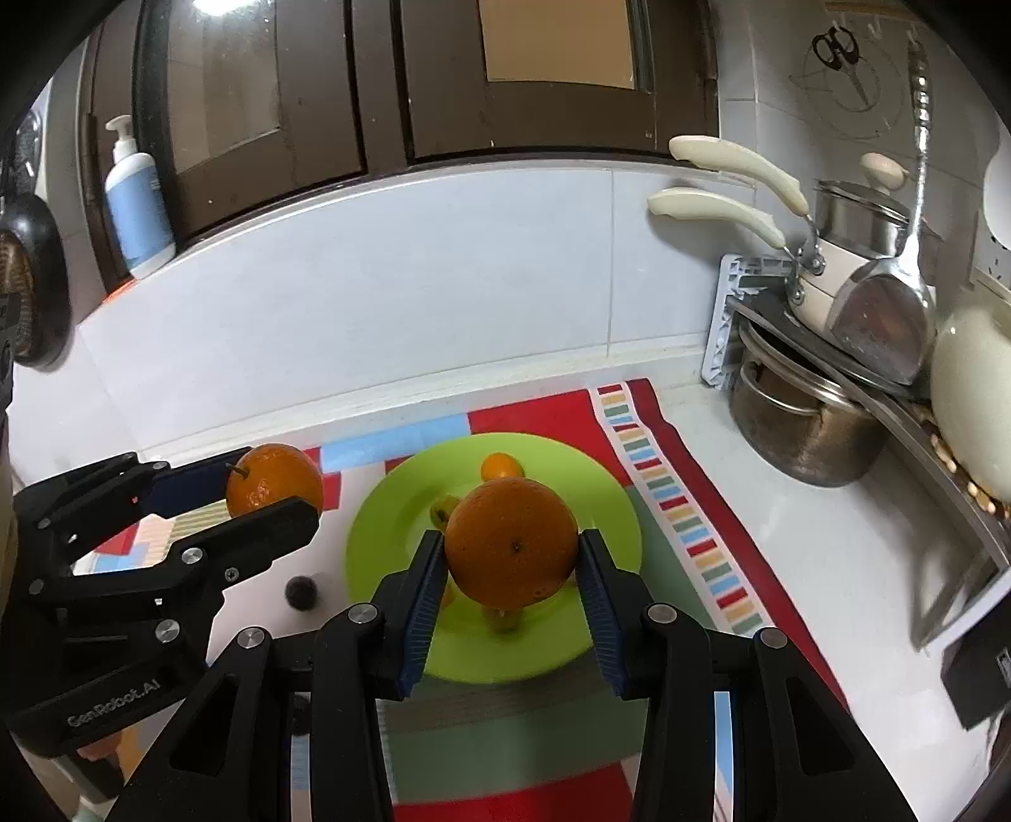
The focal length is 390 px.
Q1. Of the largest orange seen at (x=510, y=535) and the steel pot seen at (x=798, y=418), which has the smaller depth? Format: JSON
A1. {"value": "largest orange"}

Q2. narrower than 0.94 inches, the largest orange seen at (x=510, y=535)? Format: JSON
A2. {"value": false}

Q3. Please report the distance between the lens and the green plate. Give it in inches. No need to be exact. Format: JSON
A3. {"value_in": 8}

